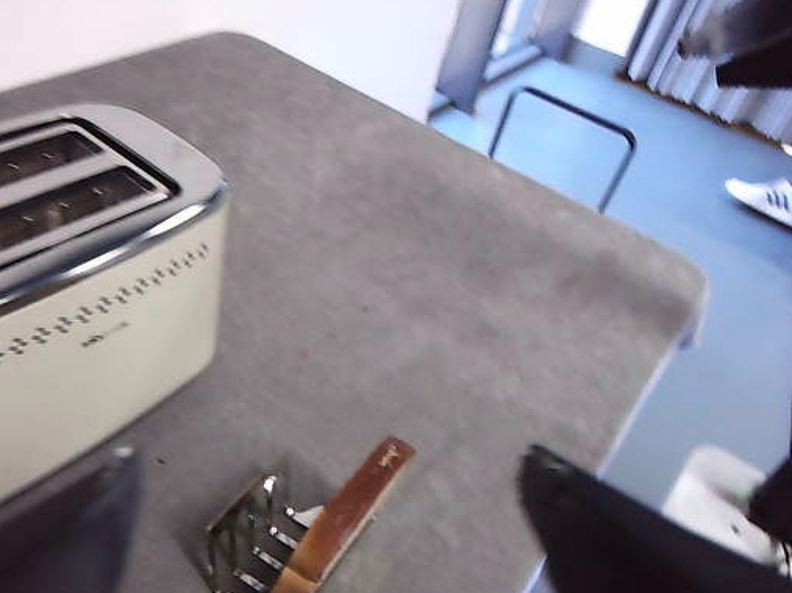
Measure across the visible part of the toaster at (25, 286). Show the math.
Actual size ≈ 25.0 cm
Endpoints: (25, 114), (25, 487)
Apparent size = 487 − 114 = 373 px
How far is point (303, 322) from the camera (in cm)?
65.1
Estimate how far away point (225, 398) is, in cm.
57.0
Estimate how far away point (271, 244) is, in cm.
72.7
